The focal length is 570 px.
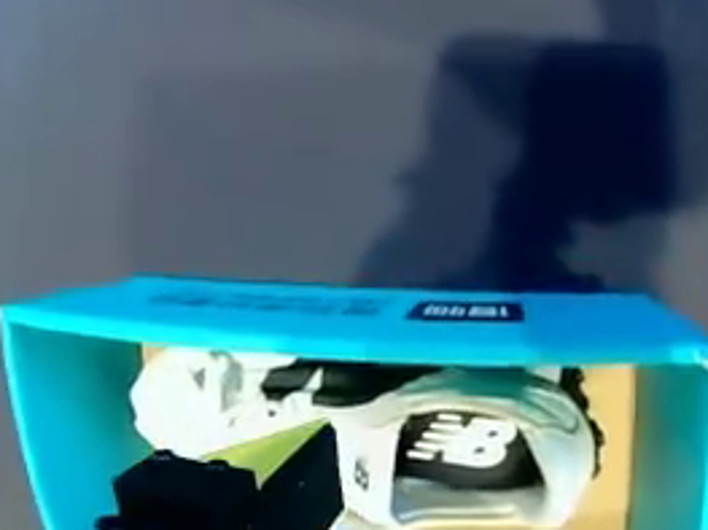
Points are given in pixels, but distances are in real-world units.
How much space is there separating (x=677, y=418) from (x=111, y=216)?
0.41 metres

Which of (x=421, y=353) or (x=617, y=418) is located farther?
(x=617, y=418)

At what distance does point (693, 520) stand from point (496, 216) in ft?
0.69

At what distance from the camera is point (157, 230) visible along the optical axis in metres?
0.41

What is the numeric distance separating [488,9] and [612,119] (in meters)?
0.11

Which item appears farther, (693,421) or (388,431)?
(388,431)

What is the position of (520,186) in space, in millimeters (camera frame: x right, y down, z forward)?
(102, -48, 336)

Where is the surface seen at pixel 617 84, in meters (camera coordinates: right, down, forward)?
(0.160, -0.113, 0.313)

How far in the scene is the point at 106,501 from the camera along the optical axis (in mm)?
358

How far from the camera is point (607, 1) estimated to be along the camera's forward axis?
309mm

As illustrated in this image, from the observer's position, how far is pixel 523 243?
0.34 meters

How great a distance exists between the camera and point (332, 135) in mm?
365

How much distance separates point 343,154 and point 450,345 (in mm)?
184

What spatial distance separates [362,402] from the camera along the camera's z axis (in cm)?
27.7

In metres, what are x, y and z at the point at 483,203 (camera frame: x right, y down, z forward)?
(0.079, -0.038, 0.343)

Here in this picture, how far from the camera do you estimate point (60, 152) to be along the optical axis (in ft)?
1.43

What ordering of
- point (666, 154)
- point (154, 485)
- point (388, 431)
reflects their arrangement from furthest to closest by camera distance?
point (666, 154), point (388, 431), point (154, 485)

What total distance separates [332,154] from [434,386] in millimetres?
166

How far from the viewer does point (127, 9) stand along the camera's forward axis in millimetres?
407

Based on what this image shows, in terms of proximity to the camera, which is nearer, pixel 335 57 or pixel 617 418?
pixel 617 418

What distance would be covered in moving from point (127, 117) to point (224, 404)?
0.763ft

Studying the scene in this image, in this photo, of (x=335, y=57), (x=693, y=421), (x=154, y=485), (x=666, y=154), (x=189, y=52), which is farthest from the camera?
(x=189, y=52)

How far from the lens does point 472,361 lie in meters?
0.21
